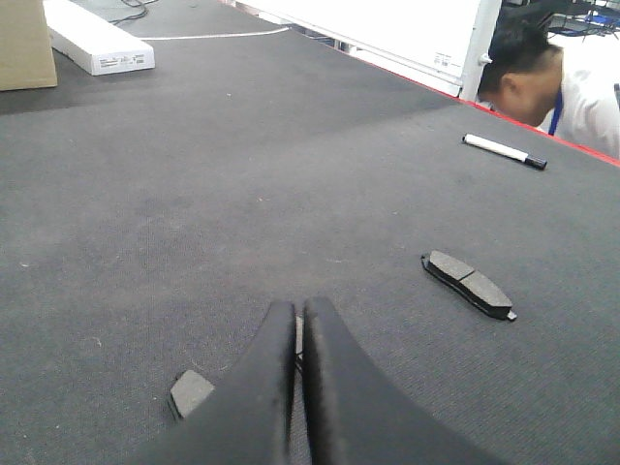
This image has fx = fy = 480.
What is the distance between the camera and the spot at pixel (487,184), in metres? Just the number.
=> 0.727
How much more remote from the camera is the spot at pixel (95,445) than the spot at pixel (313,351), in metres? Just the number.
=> 0.235
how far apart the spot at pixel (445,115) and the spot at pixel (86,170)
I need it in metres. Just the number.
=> 0.681
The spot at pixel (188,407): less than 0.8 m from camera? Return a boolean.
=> True
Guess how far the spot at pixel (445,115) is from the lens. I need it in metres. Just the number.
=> 0.975
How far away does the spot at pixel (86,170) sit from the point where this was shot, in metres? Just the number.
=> 0.660
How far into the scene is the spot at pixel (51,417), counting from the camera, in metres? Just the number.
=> 0.349
